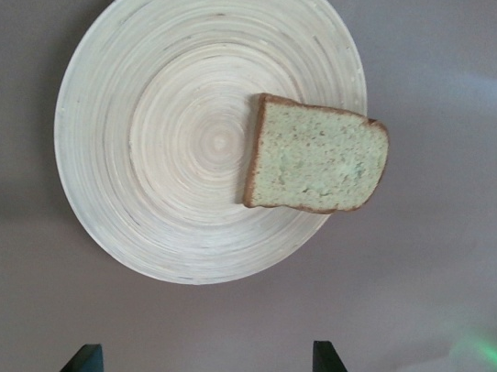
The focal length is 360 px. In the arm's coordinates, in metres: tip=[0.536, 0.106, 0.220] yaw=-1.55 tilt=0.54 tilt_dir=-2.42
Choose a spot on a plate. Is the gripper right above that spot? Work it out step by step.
Plate: pixel (167, 73)
Going straight down, the gripper lands at: (138, 183)
Offset right in the picture ≈ 0.038 m
Offset up in the picture ≈ 0.095 m
Picture right, in the arm's axes = (cos(yaw), sin(yaw)) = (cos(-1.55), sin(-1.55)) = (0.021, -1.000)
Picture up, in the arm's axes = (-sin(yaw), cos(yaw)) = (1.000, 0.021)
Move = offset right * picture right + offset up * picture up = 0.038 * (0.021, -1.000) + 0.095 * (1.000, 0.021) = (0.096, -0.036) m
Goal = tip + move = (0.536, 0.106) + (0.096, -0.036) = (0.632, 0.070) m
Length of the move = sqrt(0.096^2 + (-0.036)^2) = 0.103 m
Lined up (within 0.02 m)? 0.103 >= 0.02, so no
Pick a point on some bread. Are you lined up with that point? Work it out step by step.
Bread: pixel (319, 158)
Going straight down, the gripper lands at: (138, 183)
Offset right in the picture ≈ 0.179 m
Offset up in the picture ≈ 0.009 m
Picture right, in the arm's axes = (cos(yaw), sin(yaw)) = (cos(-1.55), sin(-1.55)) = (0.021, -1.000)
Picture up, in the arm's axes = (-sin(yaw), cos(yaw)) = (1.000, 0.021)
Move = offset right * picture right + offset up * picture up = 0.179 * (0.021, -1.000) + 0.009 * (1.000, 0.021) = (0.013, -0.179) m
Goal = tip + move = (0.536, 0.106) + (0.013, -0.179) = (0.549, -0.073) m
Length of the move = sqrt(0.013^2 + (-0.179)^2) = 0.179 m
Lined up (within 0.02 m)? 0.179 >= 0.02, so no
